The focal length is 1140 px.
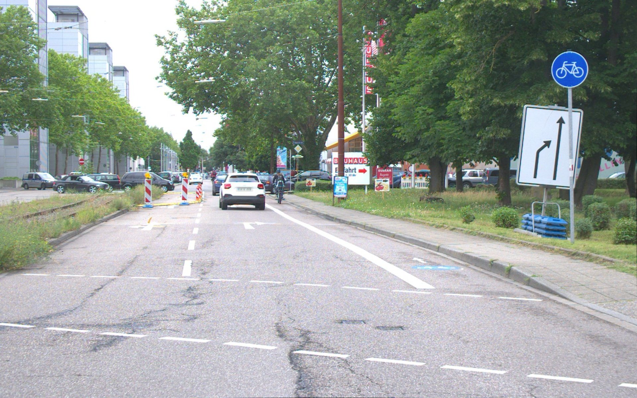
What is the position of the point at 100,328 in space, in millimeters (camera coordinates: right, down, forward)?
(-1994, 1223, 10487)

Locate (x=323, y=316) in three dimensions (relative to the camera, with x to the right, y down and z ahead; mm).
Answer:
(72, 1218, 11458)

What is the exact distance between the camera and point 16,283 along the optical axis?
14688 mm

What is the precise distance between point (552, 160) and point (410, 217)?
7889 millimetres

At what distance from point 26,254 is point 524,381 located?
12.1m

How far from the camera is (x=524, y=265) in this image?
1595 cm

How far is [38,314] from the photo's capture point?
37.3ft

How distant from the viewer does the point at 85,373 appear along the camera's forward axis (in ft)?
26.9

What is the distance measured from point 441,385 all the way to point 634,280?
725cm

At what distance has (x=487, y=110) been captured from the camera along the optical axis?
40799mm

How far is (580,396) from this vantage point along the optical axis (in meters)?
7.64

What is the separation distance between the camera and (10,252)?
18112 mm

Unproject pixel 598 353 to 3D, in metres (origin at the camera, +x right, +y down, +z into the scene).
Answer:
(2.34, 1.31, 9.42)

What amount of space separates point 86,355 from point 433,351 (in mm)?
2811

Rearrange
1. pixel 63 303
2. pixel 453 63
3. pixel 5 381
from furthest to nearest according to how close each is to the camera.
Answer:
pixel 453 63
pixel 63 303
pixel 5 381

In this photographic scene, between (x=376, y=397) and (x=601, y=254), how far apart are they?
9824 mm

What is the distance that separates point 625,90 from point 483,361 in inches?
1234

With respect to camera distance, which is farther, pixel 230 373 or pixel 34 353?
pixel 34 353

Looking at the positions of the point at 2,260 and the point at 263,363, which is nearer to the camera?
the point at 263,363

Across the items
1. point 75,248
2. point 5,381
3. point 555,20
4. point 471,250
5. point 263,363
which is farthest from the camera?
point 555,20

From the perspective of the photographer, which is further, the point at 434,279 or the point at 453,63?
the point at 453,63

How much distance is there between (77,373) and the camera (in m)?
8.15

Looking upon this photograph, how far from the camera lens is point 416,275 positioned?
15.5 m
